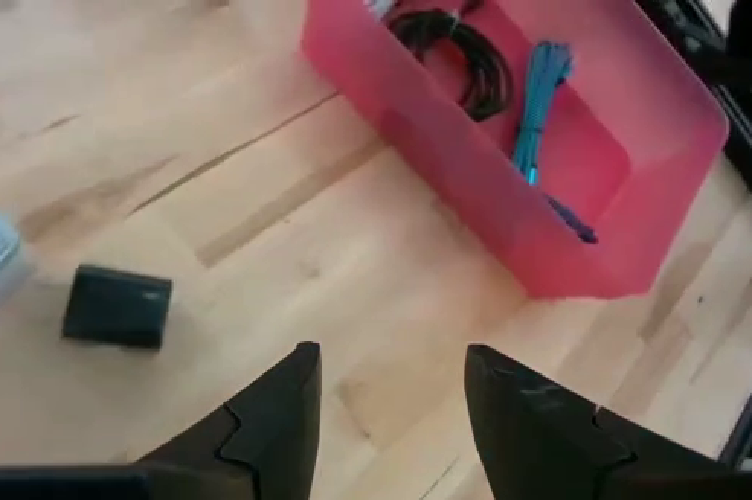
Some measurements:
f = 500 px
Suppose the photo fades out column by column, beginning on the right. Is the small black block near [118, 305] gone before the middle of the picture? No
If the gripper's shell got scuffed by the small black block near [118, 305], which side, right or left in the camera's view, would the scuff most likely be on? Left
